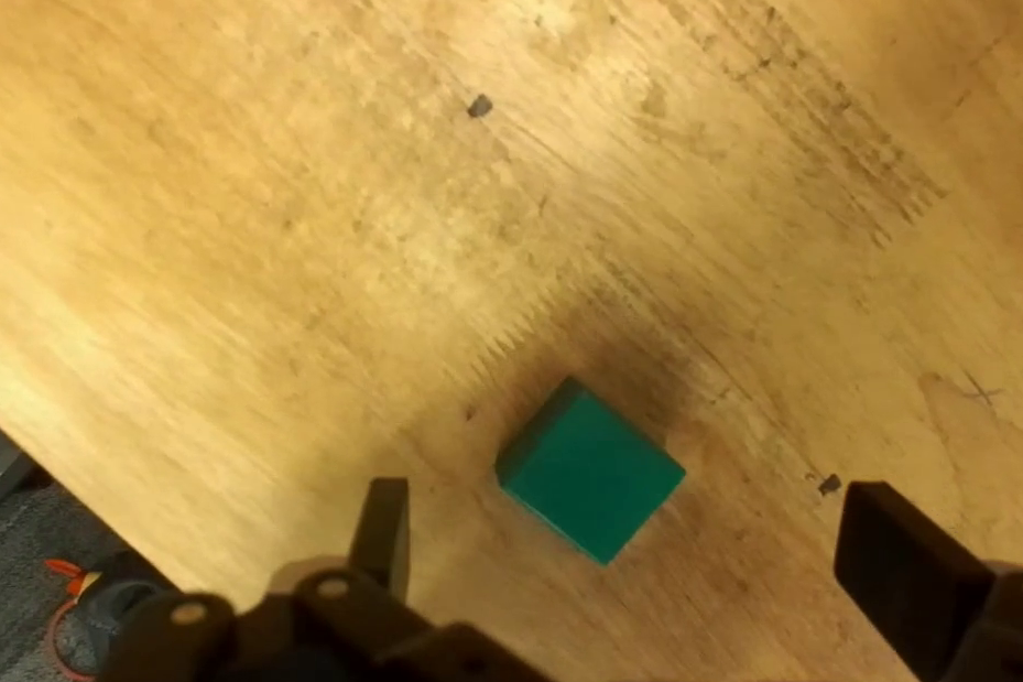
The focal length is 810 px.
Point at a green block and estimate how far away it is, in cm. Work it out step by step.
Location: (588, 472)
Edge pixels: (546, 521), (627, 422)
Size in the image = √((627 - 546)² + (521 - 422)²) = 128 px
Actual size ≈ 3.1 cm
Depth = focal length · actual size / size in the image = 810 · 3.1 / 128 = 19.6 cm
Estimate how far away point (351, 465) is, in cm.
21.8
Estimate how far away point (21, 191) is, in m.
0.204
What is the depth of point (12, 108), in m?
0.200
